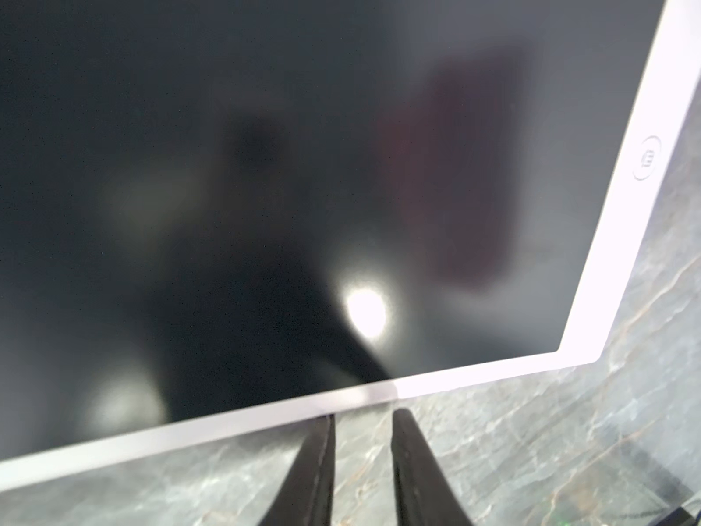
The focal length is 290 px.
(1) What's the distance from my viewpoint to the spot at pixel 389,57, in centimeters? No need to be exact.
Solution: 6cm
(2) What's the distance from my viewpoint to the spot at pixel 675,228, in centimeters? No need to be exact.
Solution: 12cm
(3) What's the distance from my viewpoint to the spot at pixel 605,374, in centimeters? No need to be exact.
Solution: 14cm
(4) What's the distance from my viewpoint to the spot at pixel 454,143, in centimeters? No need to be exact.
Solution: 8cm
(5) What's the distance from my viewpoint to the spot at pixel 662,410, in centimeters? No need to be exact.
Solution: 17cm
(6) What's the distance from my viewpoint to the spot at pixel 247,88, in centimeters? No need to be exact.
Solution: 6cm
